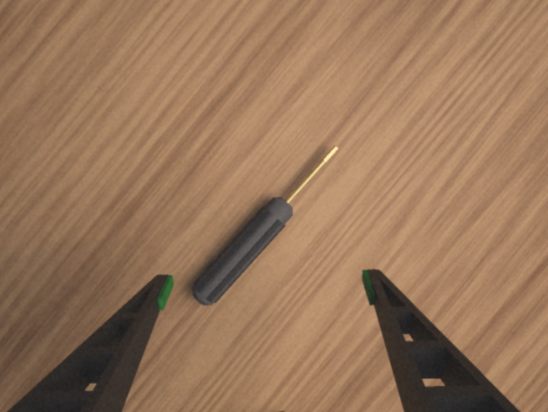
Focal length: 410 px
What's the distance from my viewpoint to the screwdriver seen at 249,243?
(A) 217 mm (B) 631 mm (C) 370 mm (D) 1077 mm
(A)
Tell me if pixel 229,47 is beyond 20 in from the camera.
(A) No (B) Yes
(A)
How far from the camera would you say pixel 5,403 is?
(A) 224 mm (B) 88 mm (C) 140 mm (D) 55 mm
(A)
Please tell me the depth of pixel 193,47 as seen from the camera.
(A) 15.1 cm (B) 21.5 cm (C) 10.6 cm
(B)
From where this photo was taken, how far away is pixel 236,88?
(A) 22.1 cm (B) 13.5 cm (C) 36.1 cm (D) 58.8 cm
(A)
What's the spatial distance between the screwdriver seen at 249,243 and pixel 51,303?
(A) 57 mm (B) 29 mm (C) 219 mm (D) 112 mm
(D)
